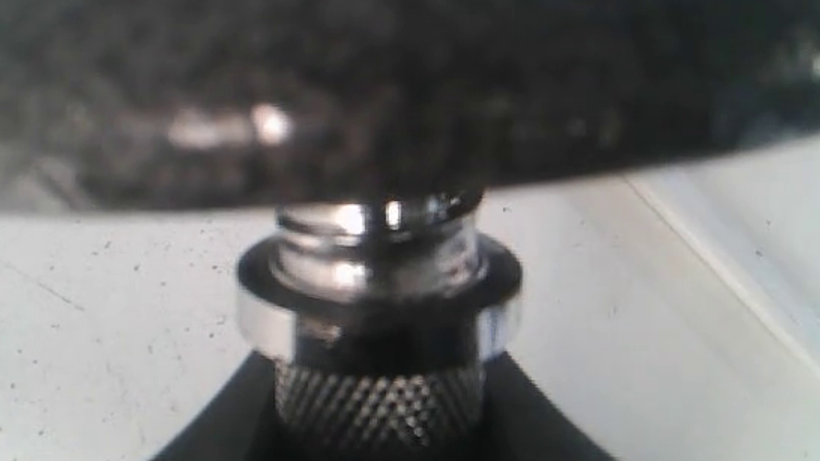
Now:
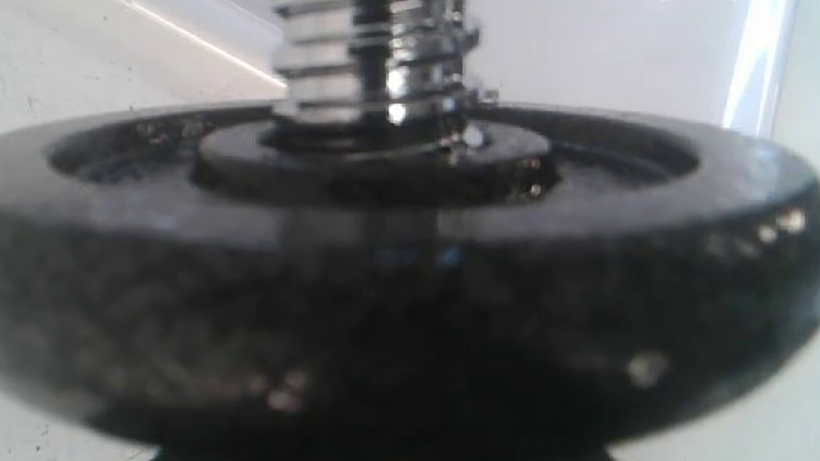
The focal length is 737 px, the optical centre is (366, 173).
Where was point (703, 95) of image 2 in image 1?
out of view
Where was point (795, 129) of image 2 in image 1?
out of view
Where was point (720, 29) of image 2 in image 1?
out of view
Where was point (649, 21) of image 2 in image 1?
out of view
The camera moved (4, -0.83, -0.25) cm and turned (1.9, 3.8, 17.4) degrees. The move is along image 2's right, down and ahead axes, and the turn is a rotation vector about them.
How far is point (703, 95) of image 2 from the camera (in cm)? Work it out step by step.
In image 1: out of view, so can't triangulate
Estimated depth ≈ 25.2 cm
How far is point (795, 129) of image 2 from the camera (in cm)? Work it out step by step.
In image 1: out of view, so can't triangulate
Estimated depth ≈ 26.4 cm
